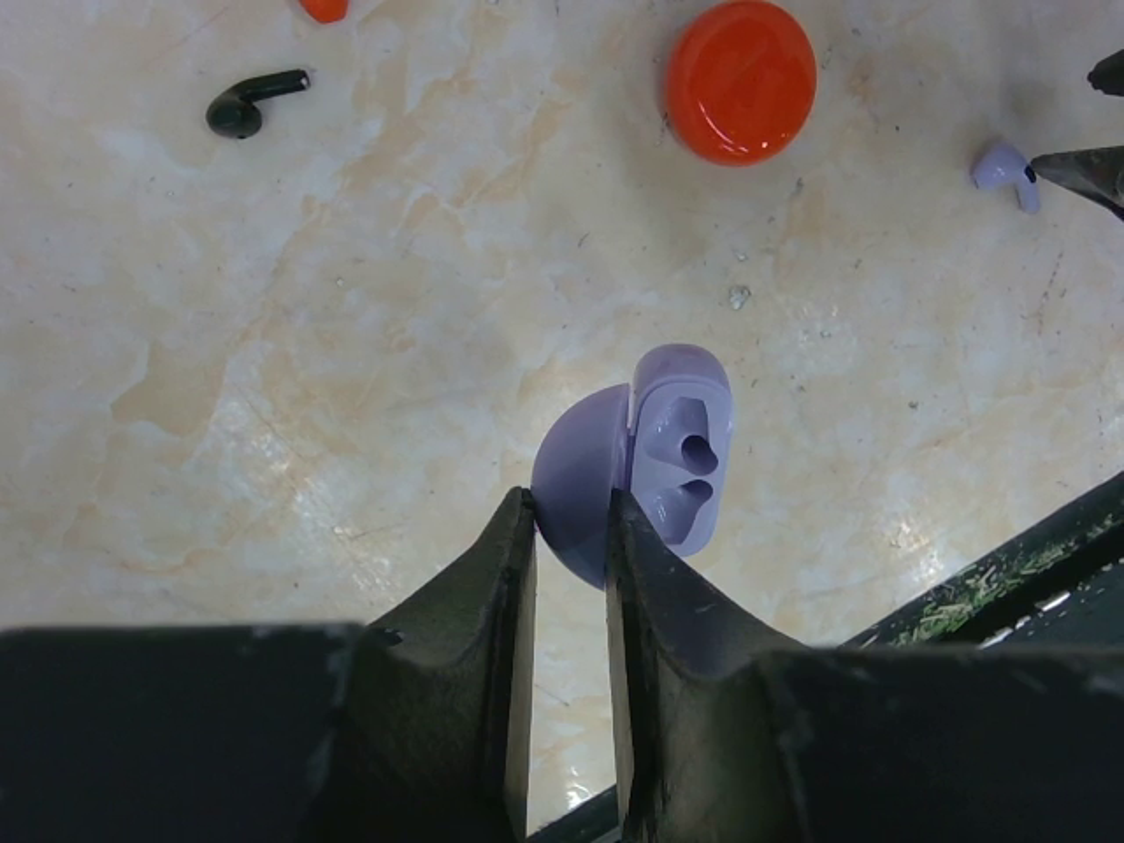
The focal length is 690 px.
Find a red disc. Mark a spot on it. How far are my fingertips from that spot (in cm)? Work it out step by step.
Where the fingertips would meet: at (575, 511), depth: about 14.9 cm
Red disc: at (743, 62), depth: about 21.2 cm
Ahead = object depth - fingertip depth = 21.2 - 14.9 = 6.3 cm
Right of the fingertips: about 5.3 cm
Down from the fingertips: about -13.1 cm
Total distance = sqrt(ahead^2 + right^2 + down^2) = sqrt(6.3^2 + 5.3^2 + (-13.1)^2) = 15.5 cm
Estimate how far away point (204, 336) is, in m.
0.229
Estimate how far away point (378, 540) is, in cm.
25.9
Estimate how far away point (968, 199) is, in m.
0.256
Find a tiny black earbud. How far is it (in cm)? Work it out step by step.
Pixel: (232, 115)
Edges: (216, 132), (285, 72)
Span in pixels = sqrt((285 - 216)^2 + (132 - 72)^2) = 91 px
Actual span: about 2.8 cm
Distance from the camera = focal length * actual span / span in pixels = 690 * 2.8 / 91 = 21.2 cm
